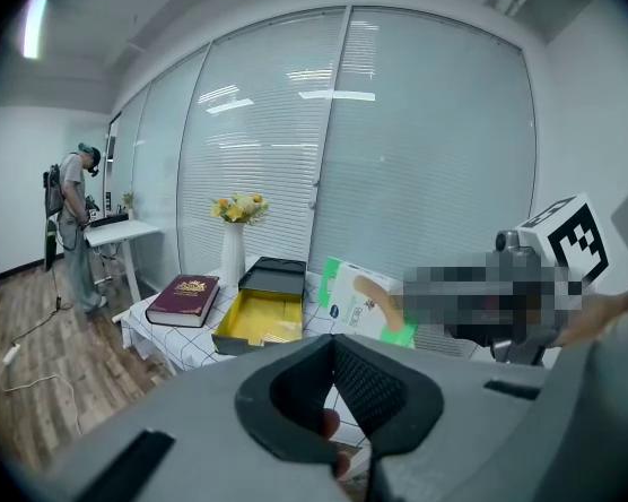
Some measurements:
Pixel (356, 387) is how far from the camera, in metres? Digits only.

0.076

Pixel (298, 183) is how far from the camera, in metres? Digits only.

0.798

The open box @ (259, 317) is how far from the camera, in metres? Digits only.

0.466

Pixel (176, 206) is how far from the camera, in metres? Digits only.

1.127

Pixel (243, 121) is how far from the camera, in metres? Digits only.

0.818

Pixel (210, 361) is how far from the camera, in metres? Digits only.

0.298

